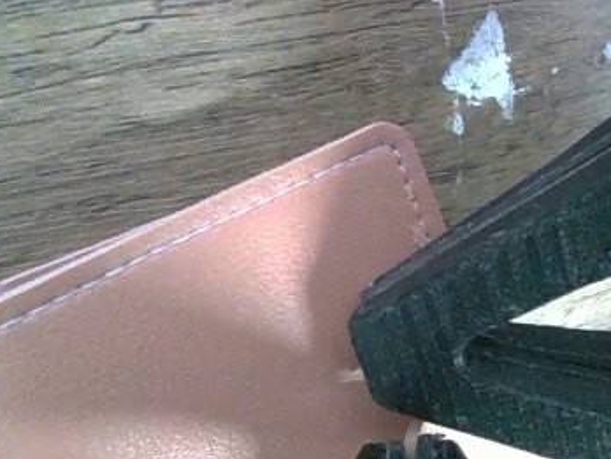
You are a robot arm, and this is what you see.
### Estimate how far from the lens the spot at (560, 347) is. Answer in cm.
9.3cm

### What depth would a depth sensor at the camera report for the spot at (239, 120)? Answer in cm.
10.8cm

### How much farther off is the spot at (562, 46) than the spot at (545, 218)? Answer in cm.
5.5cm

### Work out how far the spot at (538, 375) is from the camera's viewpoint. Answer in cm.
8.8cm

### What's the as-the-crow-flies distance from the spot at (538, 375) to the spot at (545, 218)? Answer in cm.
2.7cm

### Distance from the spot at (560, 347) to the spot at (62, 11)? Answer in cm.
8.2cm

